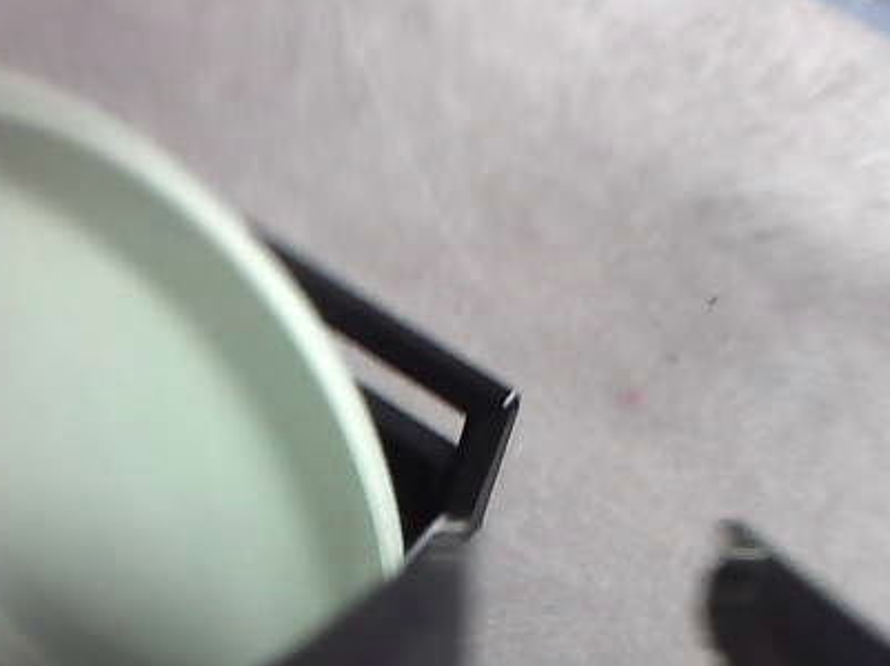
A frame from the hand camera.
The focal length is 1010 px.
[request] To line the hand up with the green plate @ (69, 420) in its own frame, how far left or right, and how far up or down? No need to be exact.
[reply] 14 cm to the left; 4 cm down.
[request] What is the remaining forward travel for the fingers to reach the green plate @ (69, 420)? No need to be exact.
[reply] ~14 cm.
